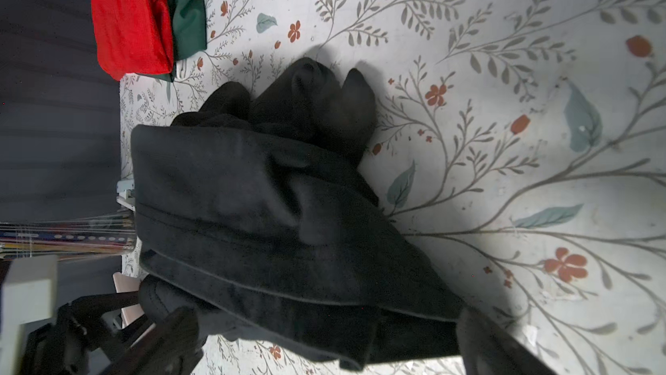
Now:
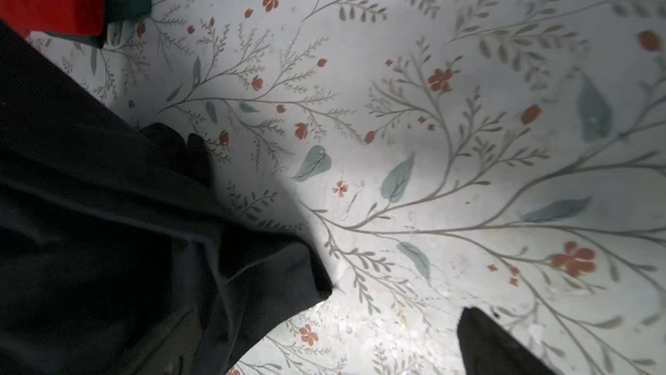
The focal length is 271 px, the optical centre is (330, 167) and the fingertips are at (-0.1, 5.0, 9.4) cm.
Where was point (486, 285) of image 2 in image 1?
[482, 286]
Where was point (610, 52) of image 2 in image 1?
[597, 60]
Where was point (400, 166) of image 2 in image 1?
[403, 175]
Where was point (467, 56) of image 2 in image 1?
[459, 72]
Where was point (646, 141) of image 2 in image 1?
[637, 149]
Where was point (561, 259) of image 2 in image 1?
[553, 264]
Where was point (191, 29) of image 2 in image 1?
[236, 61]
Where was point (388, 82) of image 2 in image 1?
[391, 99]
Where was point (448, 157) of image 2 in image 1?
[444, 166]
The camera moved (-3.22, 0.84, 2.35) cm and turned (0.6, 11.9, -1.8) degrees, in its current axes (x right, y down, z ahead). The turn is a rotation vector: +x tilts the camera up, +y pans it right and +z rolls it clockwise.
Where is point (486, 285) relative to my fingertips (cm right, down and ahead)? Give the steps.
In image 1: (482, 286)
Lens distortion: small
Without the rotation = (482, 286) rotated by (-0.6, -11.9, 1.8) degrees = (412, 283)
Parallax in x = 412 - 486 = -74 px
Pixels from centre = 412 - 330 = 82 px
Depth = (focal length * move right - pixels from centre * move ahead) / parallax = (271 * (-3.22) - 82 * 2.35) / (-74) = (-872.62 - 192.7) / (-74) = -1065.32 / (-74) = 14.4 cm
Right of the camera: about 8.3 cm
Down from the camera: about 5.9 cm
From the fingertips = (right, down, depth) - fingertips = (8.3, 5.9, 14.4) - (-0.1, 5.0, 9.4) = (8.4, 0.9, 5.0) cm
Between the fingers? no
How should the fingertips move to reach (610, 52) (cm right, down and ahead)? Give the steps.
In image 1: (597, 60)
Lens distortion: small
Without the rotation = (597, 60) rotated by (-0.6, -11.9, 1.8) degrees = (506, 86)
Parallax in x = 506 - 610 = -104 px
Pixels from centre = 506 - 330 = 176 px
Depth = (focal length * move right - pixels from centre * move ahead) / parallax = (271 * (-3.22) - 176 * 2.35) / (-104) = (-872.62 - 413.6) / (-104) = -1286.22 / (-104) = 12.4 cm
Right of the camera: about 12.9 cm
Down from the camera: about -4.9 cm
From the fingertips = (right, down, depth) - fingertips = (12.9, -4.9, 12.4) - (-0.1, 5.0, 9.4) = (13.0, -9.9, 3.0) cm
Between the fingers? no
